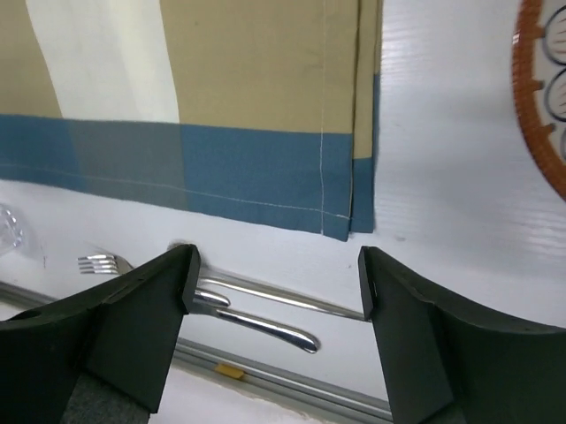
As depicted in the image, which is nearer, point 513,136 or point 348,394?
point 513,136

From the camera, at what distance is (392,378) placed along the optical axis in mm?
108

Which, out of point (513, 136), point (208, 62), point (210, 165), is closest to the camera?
point (513, 136)

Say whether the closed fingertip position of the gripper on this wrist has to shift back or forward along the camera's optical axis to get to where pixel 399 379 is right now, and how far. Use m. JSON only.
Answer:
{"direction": "back", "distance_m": 0.048}

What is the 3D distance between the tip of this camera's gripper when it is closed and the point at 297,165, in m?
0.113

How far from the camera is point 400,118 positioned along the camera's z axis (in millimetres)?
209

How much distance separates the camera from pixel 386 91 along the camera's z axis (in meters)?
0.206

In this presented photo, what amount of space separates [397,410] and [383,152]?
0.155m

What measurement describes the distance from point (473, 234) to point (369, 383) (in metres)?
0.173

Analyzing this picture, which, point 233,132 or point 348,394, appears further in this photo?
point 348,394

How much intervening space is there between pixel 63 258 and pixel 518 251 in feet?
1.631

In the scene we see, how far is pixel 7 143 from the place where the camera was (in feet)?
1.284

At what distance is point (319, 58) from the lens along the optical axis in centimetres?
21.4

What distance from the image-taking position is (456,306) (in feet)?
0.272

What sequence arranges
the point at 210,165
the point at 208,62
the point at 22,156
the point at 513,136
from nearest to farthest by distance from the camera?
the point at 513,136
the point at 208,62
the point at 210,165
the point at 22,156

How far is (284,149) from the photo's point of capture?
0.820ft

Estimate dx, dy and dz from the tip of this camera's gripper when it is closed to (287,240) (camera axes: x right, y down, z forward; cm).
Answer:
(0.3, 0.6, 13.3)

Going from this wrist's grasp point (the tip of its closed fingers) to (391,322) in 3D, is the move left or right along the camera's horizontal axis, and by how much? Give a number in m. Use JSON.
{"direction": "right", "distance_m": 0.037}

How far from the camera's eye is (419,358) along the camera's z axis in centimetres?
8.5

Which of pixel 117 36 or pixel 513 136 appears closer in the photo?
pixel 513 136

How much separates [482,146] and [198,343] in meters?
0.349

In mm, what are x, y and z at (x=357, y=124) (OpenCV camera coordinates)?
(42, -54, 220)

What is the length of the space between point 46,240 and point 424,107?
1.561ft

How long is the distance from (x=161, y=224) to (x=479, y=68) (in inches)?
11.40

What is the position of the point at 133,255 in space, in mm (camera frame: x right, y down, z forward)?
(-172, 51, 379)

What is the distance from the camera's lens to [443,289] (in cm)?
9.6

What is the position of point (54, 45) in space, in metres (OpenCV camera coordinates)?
(-0.205, -0.143, 0.298)
